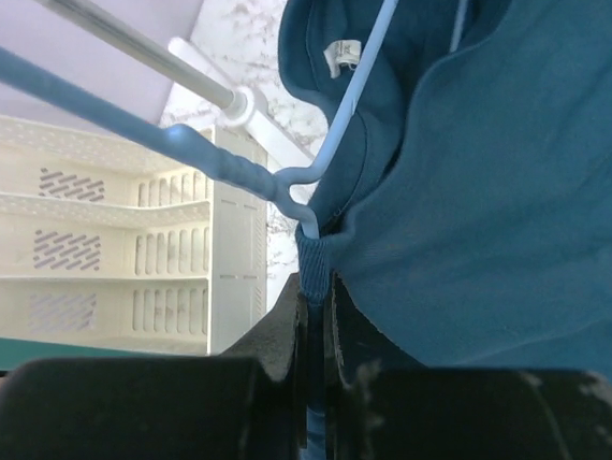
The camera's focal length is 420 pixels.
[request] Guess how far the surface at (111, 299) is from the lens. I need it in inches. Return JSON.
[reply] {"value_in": 24.0}
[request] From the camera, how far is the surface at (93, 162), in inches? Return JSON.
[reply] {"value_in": 22.6}
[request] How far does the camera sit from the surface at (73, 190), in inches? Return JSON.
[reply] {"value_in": 22.8}
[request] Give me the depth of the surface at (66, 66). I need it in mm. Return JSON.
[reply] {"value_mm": 535}
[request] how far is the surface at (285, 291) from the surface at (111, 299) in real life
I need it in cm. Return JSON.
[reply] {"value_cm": 56.4}
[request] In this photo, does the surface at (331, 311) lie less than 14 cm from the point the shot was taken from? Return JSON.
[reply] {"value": true}
